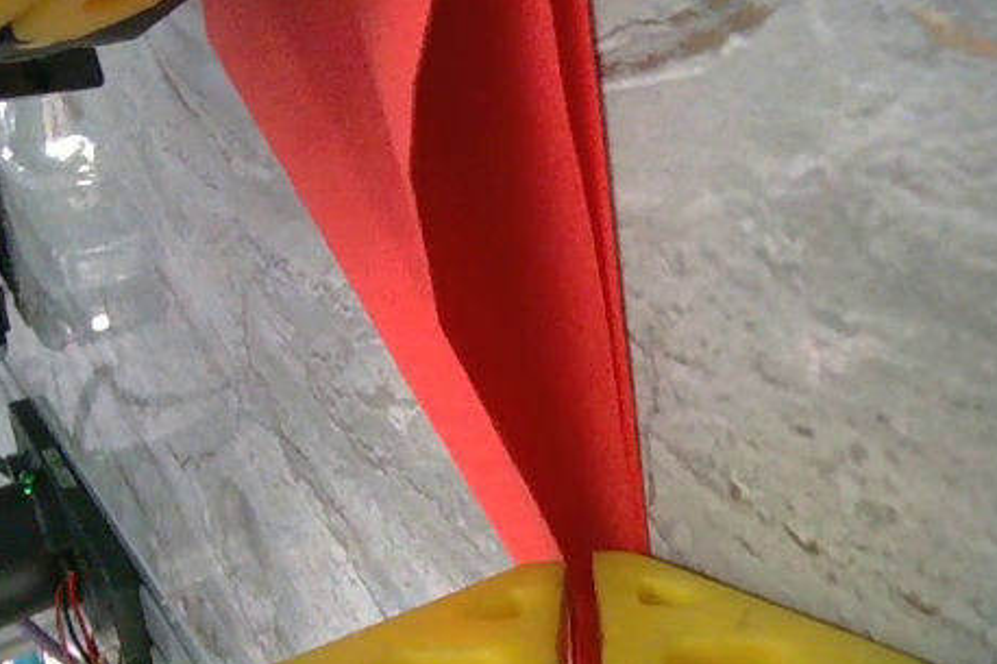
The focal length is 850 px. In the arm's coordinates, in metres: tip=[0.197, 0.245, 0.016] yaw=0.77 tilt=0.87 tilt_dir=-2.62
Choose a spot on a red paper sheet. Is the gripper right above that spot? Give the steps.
Red paper sheet: pixel (405, 38)
Spot straight below the gripper: (618, 580)
Error right in the image: about -0.028 m
Error up in the image: about 0.060 m
Image right, in the arm's axes = (cos(yaw), sin(yaw)) = (cos(0.77), sin(0.77)) = (0.718, 0.696)
Image up, in the arm's axes = (-sin(yaw), cos(yaw)) = (-0.696, 0.718)
Move = error right * image right + error up * image up = -0.028 * (0.718, 0.696) + 0.060 * (-0.696, 0.718) = (-0.062, 0.024) m
Target = tip + move = (0.197, 0.245) + (-0.062, 0.024) = (0.135, 0.269) m
Length of the move = sqrt((-0.062)^2 + 0.024^2) = 0.066 m
Lined up (within 0.02 m)? 0.066 >= 0.02, so no
